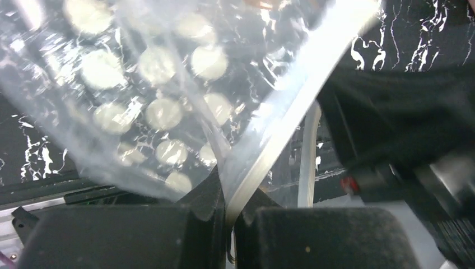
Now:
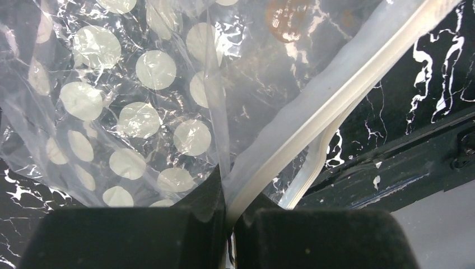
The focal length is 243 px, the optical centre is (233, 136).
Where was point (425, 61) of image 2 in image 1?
[359, 61]
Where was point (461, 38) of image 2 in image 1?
[384, 52]
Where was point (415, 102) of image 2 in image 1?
hidden
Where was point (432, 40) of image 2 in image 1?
[364, 46]
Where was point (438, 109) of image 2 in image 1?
hidden
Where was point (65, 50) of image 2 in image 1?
out of view
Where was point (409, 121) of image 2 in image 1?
hidden
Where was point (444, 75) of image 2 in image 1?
hidden
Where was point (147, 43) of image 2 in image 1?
out of view
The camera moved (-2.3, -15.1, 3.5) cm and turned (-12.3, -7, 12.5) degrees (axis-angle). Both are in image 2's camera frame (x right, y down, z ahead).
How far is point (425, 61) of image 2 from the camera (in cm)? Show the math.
Same point in image 1: (359, 61)
Lens distortion: small
Without the rotation = (359, 61) rotated by (12.3, 7, -12.5) degrees = (387, -45)
Shift in y = -45 − 61 = -106 px
Pixels from centre = -45 − 136 = -181 px
Depth = (focal length × move down − pixels from centre × move ahead) ÷ shift = (243 × (-15.1) − (-181) × 3.5) ÷ (-106) = (-3669.3 − (-633.5)) ÷ (-106) = -3035.8 ÷ (-106) = 28.6 cm
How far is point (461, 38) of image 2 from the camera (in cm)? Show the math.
Same point in image 1: (384, 52)
Lens distortion: small
Without the rotation = (384, 52) rotated by (12.3, 7, -12.5) degrees = (419, -67)
Shift in y = -67 − 38 = -105 px
Pixels from centre = -67 − 136 = -203 px
Depth = (focal length × move down − pixels from centre × move ahead) ÷ shift = (243 × (-15.1) − (-203) × 3.5) ÷ (-105) = (-3669.3 − (-710.5)) ÷ (-105) = -2958.8 ÷ (-105) = 28.2 cm
